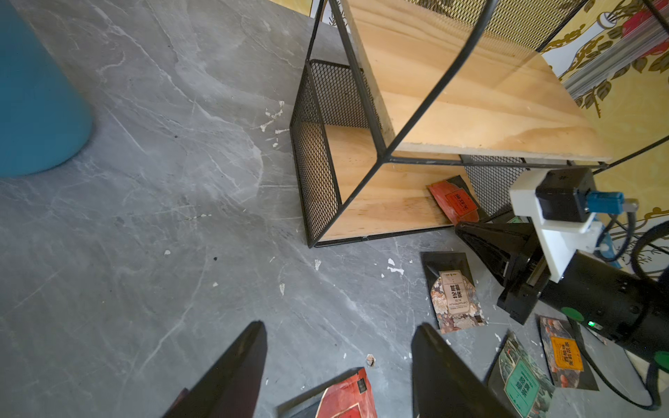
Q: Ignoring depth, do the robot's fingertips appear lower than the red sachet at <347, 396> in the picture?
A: no
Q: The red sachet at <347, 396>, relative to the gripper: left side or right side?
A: right
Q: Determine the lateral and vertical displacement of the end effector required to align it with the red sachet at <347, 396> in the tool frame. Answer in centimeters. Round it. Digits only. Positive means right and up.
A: 1, -16
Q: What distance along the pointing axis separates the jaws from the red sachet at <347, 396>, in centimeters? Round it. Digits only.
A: 5
